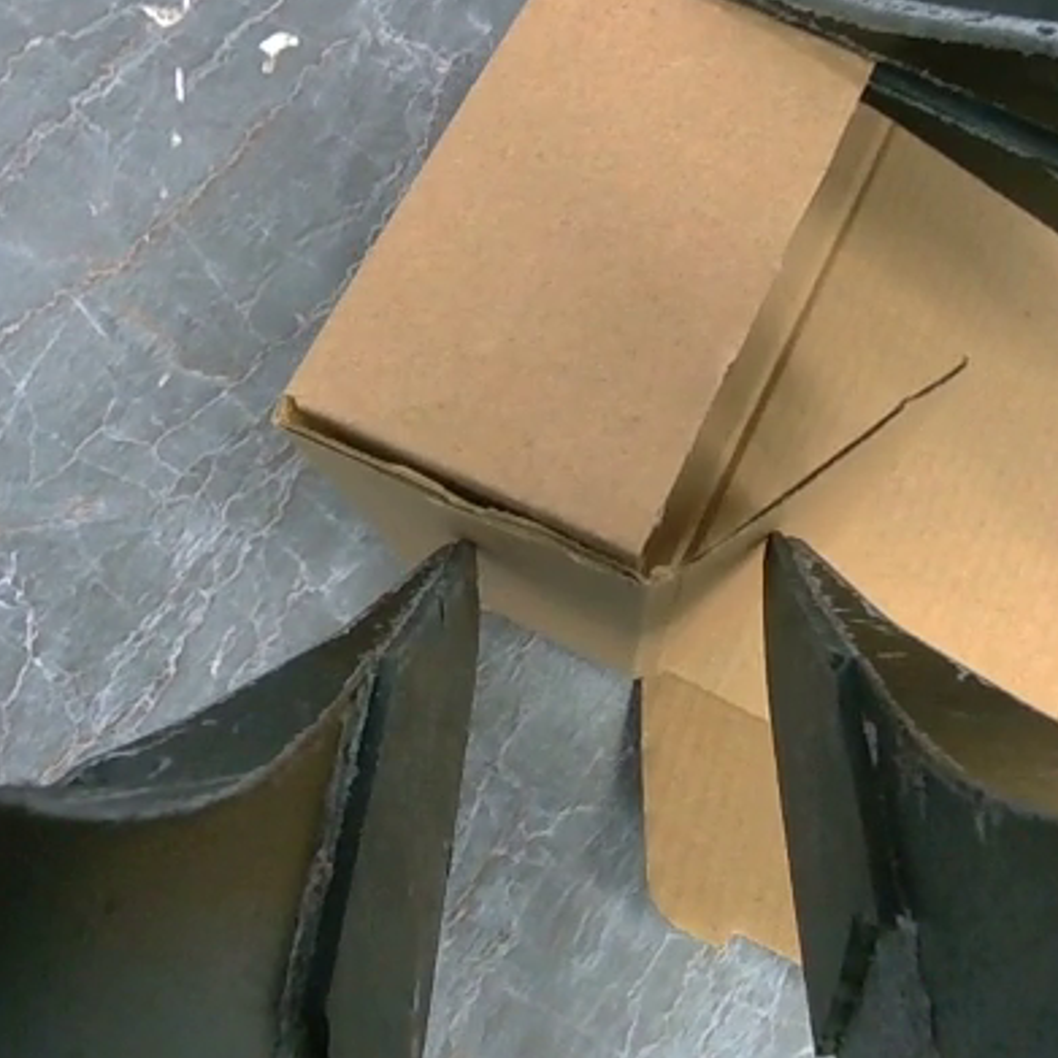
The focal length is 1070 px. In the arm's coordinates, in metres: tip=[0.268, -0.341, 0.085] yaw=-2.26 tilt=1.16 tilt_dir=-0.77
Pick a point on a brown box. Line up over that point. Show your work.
Brown box: pixel (680, 309)
Where the gripper would land: (616, 571)
Offset right in the image: about 0.002 m
Offset up in the image: about 0.025 m
Image right, in the arm's axes = (cos(yaw), sin(yaw)) = (cos(-2.26), sin(-2.26)) = (-0.636, -0.772)
Image up, in the arm's axes = (-sin(yaw), cos(yaw)) = (0.772, -0.636)
Move = offset right * image right + offset up * image up = 0.002 * (-0.636, -0.772) + 0.025 * (0.772, -0.636) = (0.018, -0.017) m
New position = tip + move = (0.268, -0.341) + (0.018, -0.017) = (0.286, -0.358) m
Distance to move = sqrt(0.018^2 + (-0.017)^2) = 0.025 m
Lined up before the move (within 0.02 m)? 0.025 >= 0.02, so no
